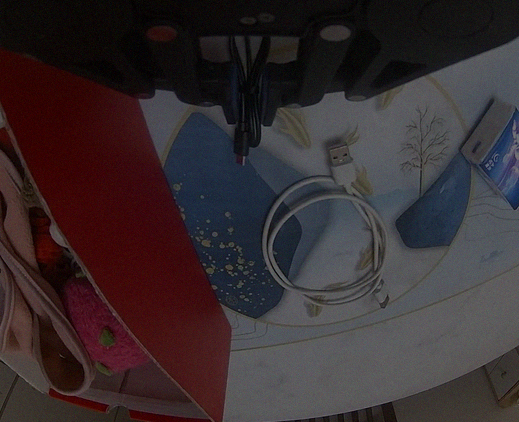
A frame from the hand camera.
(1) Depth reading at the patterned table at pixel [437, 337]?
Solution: 30.1 cm
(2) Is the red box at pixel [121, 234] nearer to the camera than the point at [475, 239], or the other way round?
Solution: The red box at pixel [121, 234]
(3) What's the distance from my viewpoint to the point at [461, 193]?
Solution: 19.2 cm
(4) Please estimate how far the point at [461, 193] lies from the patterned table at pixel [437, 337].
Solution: 21.8 cm
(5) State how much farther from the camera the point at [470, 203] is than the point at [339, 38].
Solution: 13.8 cm
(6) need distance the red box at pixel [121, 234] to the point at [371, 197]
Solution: 15.7 cm
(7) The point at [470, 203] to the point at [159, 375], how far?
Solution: 30.1 cm
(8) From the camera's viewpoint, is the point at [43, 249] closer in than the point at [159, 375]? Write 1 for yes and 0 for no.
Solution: 1
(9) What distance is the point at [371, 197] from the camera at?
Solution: 19.4 cm
